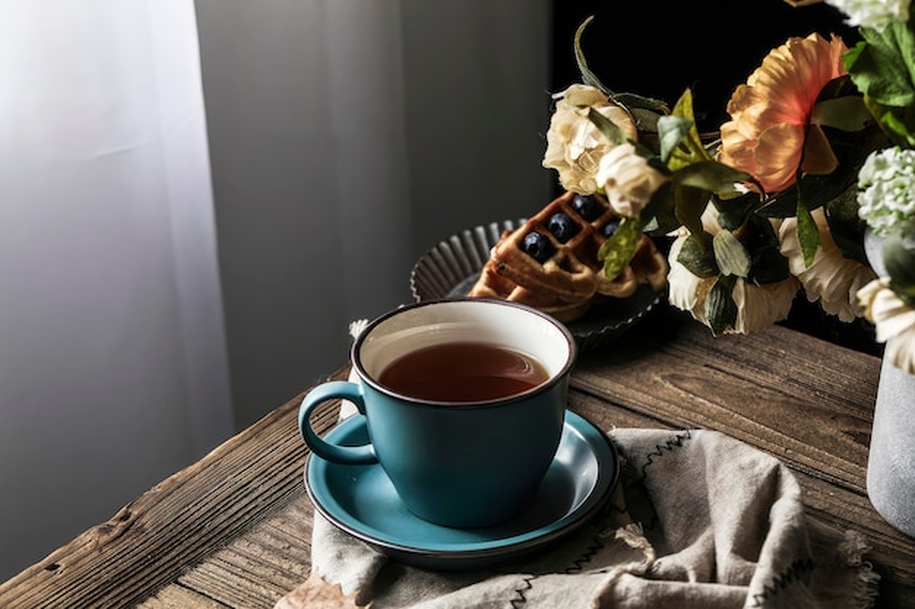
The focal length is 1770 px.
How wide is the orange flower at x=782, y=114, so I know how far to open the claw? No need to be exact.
0.07 m
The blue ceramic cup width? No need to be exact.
0.11 m
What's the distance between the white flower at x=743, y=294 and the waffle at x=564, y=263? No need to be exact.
0.29 m
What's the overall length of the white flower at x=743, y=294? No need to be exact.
0.06 m
